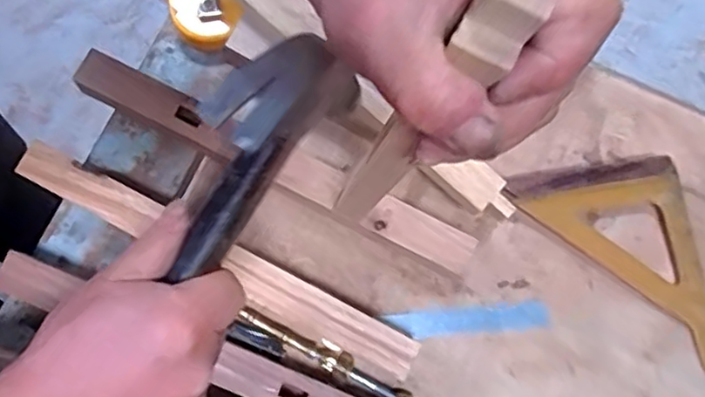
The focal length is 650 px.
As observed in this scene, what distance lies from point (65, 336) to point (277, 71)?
0.15 meters

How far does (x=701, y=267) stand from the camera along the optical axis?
0.55 meters

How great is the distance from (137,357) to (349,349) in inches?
8.63

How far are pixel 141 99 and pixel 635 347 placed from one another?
1.387 feet

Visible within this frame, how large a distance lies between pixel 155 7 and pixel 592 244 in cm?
103.6

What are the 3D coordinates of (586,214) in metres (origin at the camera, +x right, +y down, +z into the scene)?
(0.183, 0.012, 0.541)

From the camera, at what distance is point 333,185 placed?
0.49m

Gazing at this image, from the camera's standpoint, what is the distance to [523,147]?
0.56 meters

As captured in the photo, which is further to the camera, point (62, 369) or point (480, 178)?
point (480, 178)

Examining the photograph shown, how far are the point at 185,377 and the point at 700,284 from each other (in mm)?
423

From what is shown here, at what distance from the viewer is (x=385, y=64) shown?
8.63 inches

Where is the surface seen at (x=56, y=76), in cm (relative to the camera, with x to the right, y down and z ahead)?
(-59.0, -24.3, 124.1)

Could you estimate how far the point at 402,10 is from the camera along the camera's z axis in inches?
8.55

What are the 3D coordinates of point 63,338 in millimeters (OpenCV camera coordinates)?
(-128, 62, 279)

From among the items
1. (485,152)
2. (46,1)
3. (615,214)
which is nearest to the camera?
(485,152)

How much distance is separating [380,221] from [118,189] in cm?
19.7

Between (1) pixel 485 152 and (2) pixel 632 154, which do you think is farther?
(2) pixel 632 154

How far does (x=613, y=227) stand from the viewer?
547 mm

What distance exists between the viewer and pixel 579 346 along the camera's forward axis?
53.1 centimetres

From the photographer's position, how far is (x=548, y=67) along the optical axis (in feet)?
0.69

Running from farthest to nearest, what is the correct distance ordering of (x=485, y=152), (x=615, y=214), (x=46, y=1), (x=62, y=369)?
1. (x=46, y=1)
2. (x=615, y=214)
3. (x=62, y=369)
4. (x=485, y=152)

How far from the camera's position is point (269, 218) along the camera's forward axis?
1.687 feet
